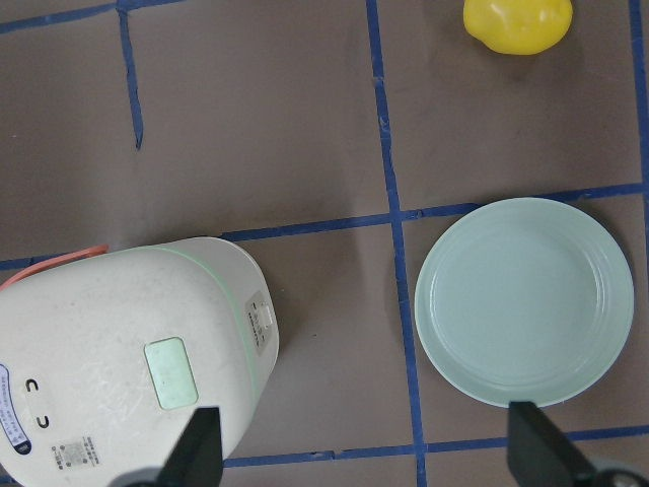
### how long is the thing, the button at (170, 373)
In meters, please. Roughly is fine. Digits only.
0.04

